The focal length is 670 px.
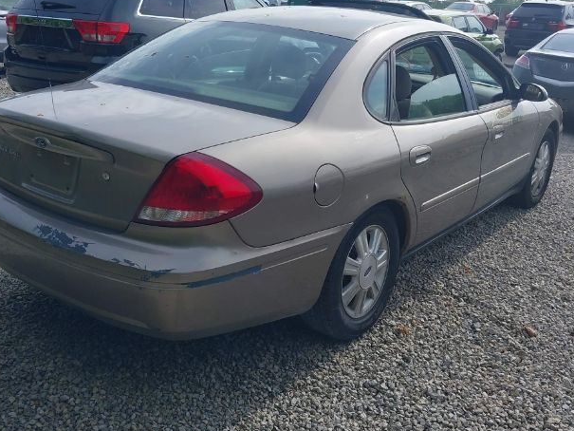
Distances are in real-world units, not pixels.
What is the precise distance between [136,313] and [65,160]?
72 cm

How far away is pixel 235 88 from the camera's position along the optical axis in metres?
3.26

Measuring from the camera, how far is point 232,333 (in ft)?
11.2

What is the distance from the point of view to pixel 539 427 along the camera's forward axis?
2.92 m

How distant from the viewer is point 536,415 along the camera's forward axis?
2998mm

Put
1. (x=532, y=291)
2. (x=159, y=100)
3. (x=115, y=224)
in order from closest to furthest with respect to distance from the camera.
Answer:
(x=115, y=224) < (x=159, y=100) < (x=532, y=291)

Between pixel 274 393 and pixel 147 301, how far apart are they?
803mm

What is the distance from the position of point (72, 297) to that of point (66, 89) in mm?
1158

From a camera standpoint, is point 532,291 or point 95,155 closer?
point 95,155

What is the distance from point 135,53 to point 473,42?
2.30 m

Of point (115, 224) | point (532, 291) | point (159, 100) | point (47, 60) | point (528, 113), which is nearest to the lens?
point (115, 224)

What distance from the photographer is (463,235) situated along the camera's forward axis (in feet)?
16.9

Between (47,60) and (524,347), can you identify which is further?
(47,60)

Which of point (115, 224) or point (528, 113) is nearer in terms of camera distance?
point (115, 224)

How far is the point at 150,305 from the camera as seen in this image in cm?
253

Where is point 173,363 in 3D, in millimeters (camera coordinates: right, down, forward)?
(-526, 680, 3118)

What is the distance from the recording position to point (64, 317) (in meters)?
3.42

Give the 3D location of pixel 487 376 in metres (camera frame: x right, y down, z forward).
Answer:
(0.95, 0.77, 3.26)

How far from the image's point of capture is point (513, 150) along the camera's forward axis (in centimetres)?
495

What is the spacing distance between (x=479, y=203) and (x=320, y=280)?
1950mm

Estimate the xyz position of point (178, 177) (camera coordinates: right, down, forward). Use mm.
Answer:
(-406, -144, 2517)

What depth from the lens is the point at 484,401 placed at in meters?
3.06

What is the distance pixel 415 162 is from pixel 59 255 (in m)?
1.85
